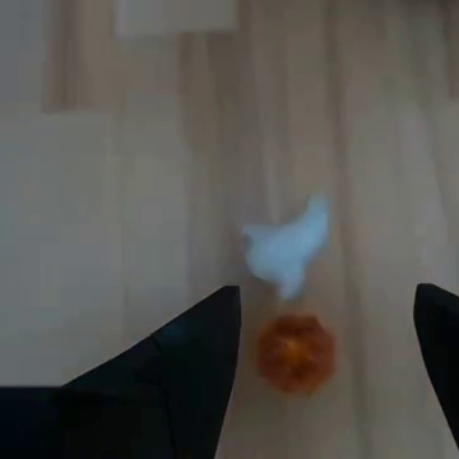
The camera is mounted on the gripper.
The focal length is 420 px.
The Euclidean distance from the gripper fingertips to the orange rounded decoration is 2.0 cm.
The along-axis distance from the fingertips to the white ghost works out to 2.0 cm.
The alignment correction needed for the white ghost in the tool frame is 1.0 cm to the left and 0.7 cm up.
